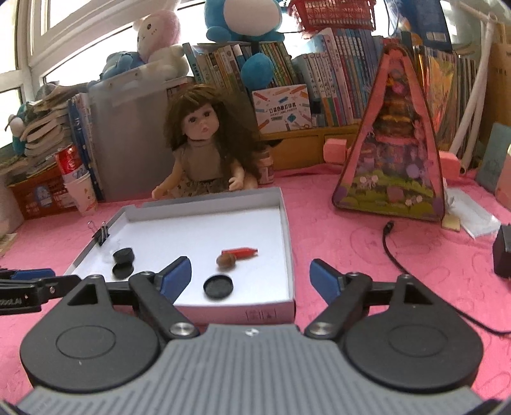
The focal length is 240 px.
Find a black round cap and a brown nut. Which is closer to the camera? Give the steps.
Black round cap: at (219, 286), depth ≈ 25.4 cm
Brown nut: at (226, 261), depth ≈ 28.2 cm
Comparison: 25.4 < 28.2
Answer: black round cap
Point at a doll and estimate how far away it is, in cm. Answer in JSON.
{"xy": [210, 137], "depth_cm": 42.4}
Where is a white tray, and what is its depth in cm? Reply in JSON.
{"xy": [195, 228], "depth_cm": 37.5}
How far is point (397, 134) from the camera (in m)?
0.278
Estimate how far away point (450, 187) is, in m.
0.356
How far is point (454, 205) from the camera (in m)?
0.306
